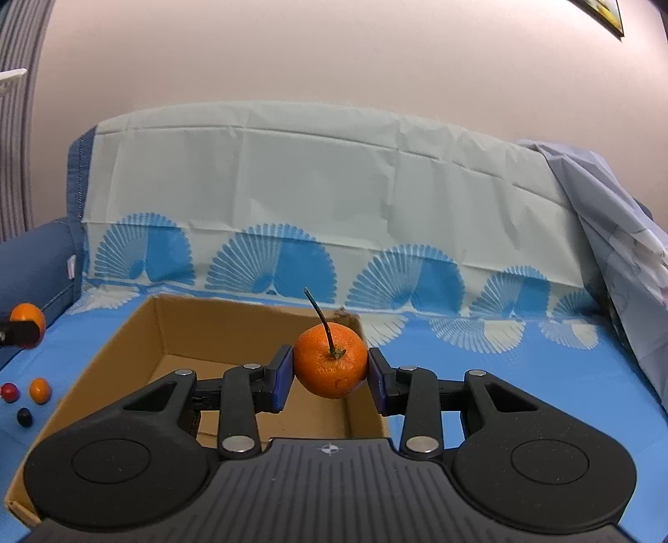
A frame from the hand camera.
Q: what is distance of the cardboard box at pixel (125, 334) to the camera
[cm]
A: ~30.9 cm.
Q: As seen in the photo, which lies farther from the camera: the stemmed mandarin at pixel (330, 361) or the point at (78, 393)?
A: The point at (78, 393).
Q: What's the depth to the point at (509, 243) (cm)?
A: ~66.5 cm.
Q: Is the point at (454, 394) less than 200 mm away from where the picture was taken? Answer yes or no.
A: Yes.
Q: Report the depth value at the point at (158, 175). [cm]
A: ~57.8 cm.
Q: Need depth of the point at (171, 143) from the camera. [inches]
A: ~22.4 in.
